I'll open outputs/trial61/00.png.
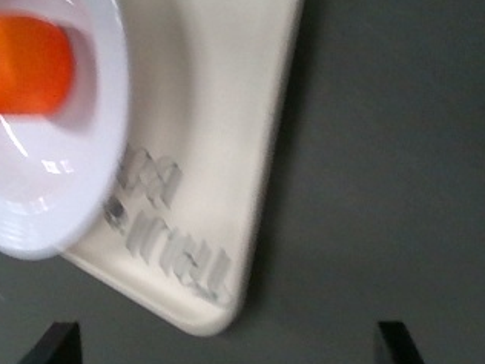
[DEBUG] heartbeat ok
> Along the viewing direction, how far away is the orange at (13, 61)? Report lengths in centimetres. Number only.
34.9
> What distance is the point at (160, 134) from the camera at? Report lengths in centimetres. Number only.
35.0
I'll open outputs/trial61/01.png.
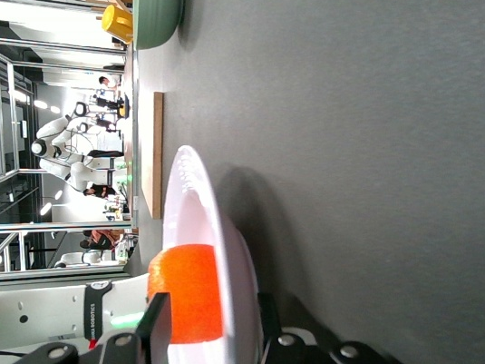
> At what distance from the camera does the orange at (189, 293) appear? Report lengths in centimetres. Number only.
18.5
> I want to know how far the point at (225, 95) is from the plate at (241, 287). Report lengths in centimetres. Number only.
16.0
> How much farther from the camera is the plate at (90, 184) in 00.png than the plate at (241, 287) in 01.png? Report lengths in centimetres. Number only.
20.6
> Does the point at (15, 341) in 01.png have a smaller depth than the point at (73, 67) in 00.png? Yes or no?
no
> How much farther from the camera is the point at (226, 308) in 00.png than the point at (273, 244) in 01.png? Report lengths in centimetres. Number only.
14.4
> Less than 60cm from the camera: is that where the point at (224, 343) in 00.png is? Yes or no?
yes
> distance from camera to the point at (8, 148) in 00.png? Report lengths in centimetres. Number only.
44.7
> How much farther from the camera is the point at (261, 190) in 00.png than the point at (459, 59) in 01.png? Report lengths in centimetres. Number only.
22.4
